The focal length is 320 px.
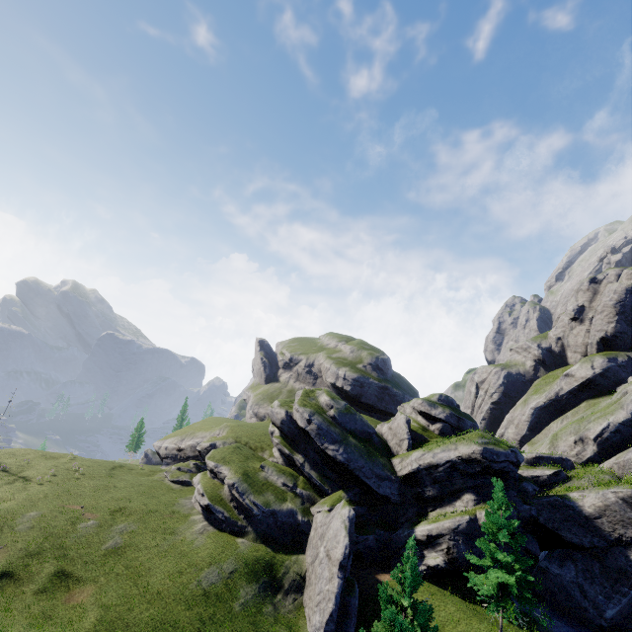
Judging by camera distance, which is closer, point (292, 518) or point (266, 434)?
point (292, 518)

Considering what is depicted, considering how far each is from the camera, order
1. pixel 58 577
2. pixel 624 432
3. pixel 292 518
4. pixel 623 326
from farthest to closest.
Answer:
pixel 623 326 > pixel 624 432 > pixel 292 518 > pixel 58 577

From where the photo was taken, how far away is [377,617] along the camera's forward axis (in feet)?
81.4

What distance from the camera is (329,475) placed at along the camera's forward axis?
36500 mm

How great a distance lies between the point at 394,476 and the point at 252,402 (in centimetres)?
4006

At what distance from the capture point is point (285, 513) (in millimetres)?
32625

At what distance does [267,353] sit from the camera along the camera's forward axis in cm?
7956

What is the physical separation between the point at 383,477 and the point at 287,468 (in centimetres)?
1134

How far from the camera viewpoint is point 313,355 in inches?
2820

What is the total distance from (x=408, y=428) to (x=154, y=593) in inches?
1124

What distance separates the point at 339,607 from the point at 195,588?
1142cm

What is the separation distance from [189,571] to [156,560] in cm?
314

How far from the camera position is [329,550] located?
87.8ft

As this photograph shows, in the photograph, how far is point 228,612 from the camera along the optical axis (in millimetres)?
24000

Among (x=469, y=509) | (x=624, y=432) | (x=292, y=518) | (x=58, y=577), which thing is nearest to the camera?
(x=58, y=577)

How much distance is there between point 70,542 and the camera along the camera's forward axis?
26469mm

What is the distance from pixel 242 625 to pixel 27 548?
17707 millimetres

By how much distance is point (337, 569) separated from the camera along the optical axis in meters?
25.0

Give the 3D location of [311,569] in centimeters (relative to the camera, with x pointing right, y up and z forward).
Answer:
(-40, -2263, 2823)

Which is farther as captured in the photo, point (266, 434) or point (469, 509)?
point (266, 434)

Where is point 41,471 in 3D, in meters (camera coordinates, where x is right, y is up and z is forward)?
(-32.25, -18.30, 37.19)

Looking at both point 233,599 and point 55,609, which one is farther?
point 233,599

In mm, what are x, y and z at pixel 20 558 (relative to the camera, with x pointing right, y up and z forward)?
(-21892, -17945, 23391)
